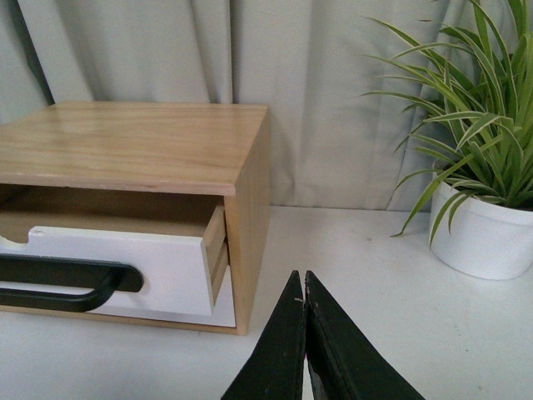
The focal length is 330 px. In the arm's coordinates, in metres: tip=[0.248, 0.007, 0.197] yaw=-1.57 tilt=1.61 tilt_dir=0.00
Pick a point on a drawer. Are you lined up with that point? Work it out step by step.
Drawer: pixel (159, 259)
Going straight down, the gripper lands: below the image
Gap right in the image: about -0.091 m
Gap up in the image: about 0.124 m
Image right, in the arm's axes = (cos(yaw), sin(yaw)) = (cos(-1.57), sin(-1.57)) = (0.001, -1.000)
Image up, in the arm's axes = (-sin(yaw), cos(yaw)) = (1.000, 0.001)
Move = gap right * image right + gap up * image up = -0.091 * (0.001, -1.000) + 0.124 * (1.000, 0.001) = (0.124, 0.091) m
New position = tip + move = (0.248, 0.007) + (0.124, 0.091) = (0.372, 0.098) m
Distance to move = sqrt(0.124^2 + 0.091^2) = 0.154 m
Lined up (within 0.02 m)? 0.154 >= 0.02, so no
